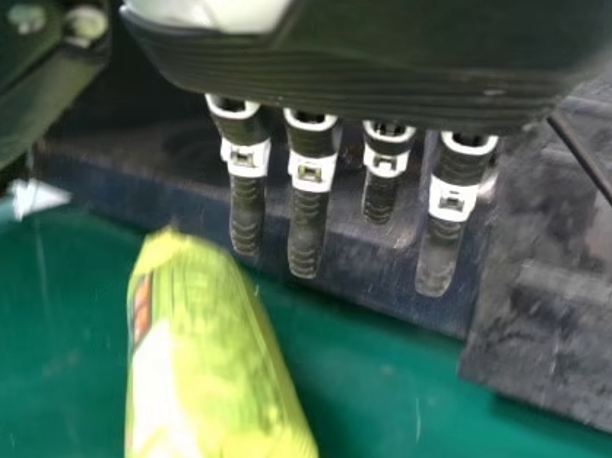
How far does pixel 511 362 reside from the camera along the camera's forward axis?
187 mm

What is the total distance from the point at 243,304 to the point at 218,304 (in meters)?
0.011

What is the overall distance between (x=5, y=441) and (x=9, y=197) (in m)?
0.256

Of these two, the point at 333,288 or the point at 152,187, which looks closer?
the point at 333,288

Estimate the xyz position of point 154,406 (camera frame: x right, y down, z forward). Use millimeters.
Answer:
(-40, 45, 134)

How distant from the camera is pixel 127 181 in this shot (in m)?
0.333

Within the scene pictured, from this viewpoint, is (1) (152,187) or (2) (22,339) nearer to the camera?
(2) (22,339)

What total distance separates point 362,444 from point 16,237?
274 millimetres

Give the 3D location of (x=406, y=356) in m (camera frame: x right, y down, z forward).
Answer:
(0.044, 0.057, 0.235)

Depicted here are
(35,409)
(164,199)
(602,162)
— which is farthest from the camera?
(164,199)

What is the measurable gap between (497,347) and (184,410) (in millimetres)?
117

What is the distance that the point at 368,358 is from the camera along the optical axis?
0.765ft

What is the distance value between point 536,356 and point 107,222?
29.6 centimetres

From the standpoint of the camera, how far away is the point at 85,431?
0.181 metres

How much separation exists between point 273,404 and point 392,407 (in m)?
0.084

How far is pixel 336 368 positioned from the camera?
0.227 metres

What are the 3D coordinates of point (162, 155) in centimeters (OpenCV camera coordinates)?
(-10.0, -5.1, 37.2)

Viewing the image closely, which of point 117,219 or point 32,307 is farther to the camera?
point 117,219

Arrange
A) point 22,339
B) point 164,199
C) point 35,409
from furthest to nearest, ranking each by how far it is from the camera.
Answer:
point 164,199
point 22,339
point 35,409

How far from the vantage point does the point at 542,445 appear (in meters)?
0.180

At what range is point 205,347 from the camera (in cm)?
14.8

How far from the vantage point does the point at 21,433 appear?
17.6 cm

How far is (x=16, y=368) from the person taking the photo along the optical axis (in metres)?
0.211
